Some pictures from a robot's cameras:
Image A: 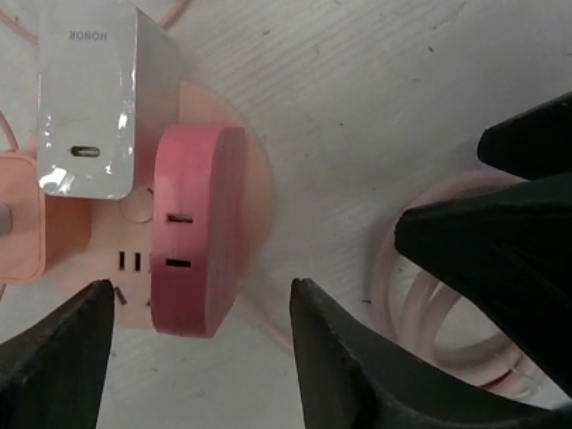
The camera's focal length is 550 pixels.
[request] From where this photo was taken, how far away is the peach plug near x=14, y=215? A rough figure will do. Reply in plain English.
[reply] Depth: 165 millimeters.
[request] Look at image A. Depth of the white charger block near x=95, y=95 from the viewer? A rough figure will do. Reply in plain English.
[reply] Estimated at 146 millimeters.
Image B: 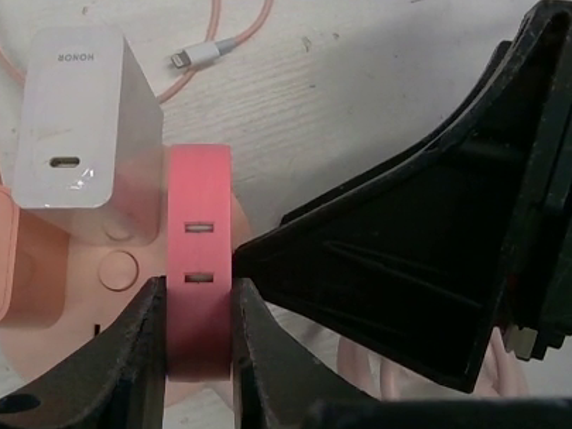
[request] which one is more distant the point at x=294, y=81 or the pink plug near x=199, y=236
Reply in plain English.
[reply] The farther one is the point at x=294, y=81.
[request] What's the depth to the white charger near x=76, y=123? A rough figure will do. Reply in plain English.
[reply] About 124 millimeters.
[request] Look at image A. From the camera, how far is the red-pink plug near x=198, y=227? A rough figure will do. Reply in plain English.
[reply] Approximately 150 millimeters.
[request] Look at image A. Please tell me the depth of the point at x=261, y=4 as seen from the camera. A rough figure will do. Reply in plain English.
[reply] Around 222 millimeters.
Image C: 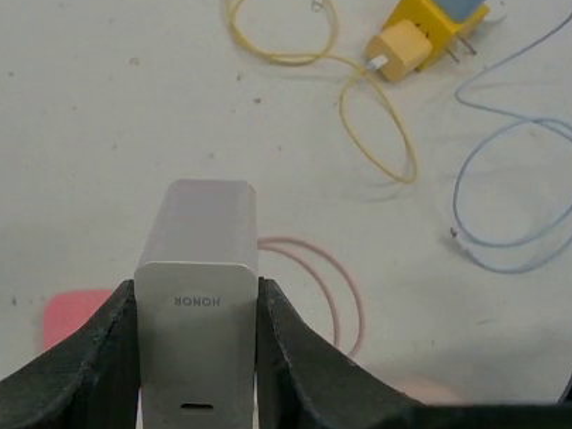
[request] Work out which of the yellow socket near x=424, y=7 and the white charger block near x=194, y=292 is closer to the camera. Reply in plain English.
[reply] Should be the white charger block.
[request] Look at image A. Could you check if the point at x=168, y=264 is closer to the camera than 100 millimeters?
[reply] No
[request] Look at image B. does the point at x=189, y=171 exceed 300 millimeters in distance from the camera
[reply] No
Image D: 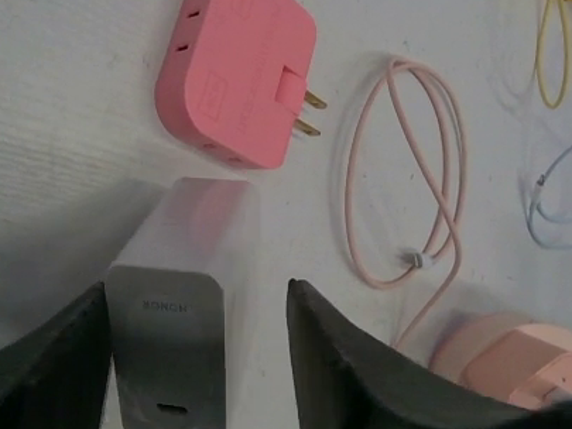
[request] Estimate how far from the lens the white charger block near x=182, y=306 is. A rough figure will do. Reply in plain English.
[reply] Roughly 123 millimeters.
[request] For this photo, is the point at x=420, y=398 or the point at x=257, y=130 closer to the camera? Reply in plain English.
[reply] The point at x=420, y=398 is the nearer one.
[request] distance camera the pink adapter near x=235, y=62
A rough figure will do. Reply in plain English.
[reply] About 184 millimeters.
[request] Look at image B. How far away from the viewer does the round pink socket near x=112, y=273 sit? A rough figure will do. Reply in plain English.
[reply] I'd estimate 172 millimeters.
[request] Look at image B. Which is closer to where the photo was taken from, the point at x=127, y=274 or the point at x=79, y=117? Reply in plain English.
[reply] The point at x=79, y=117 is nearer the lens.
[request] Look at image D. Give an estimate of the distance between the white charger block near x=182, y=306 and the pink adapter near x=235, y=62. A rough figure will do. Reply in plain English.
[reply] That's roughly 95 millimeters.
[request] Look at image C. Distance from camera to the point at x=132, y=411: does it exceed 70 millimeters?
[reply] Yes
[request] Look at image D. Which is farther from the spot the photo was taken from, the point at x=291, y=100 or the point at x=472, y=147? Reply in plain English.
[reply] It would be the point at x=472, y=147.
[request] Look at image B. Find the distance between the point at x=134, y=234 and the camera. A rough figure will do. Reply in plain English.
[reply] 162 millimeters, roughly.
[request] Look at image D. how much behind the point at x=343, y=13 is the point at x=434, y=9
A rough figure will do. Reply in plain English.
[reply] The point at x=434, y=9 is 60 millimeters farther back.
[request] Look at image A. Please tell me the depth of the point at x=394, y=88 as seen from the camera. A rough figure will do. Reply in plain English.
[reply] 227 millimeters, roughly.
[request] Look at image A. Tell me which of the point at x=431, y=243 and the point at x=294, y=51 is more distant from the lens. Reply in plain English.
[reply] The point at x=294, y=51 lies farther out.
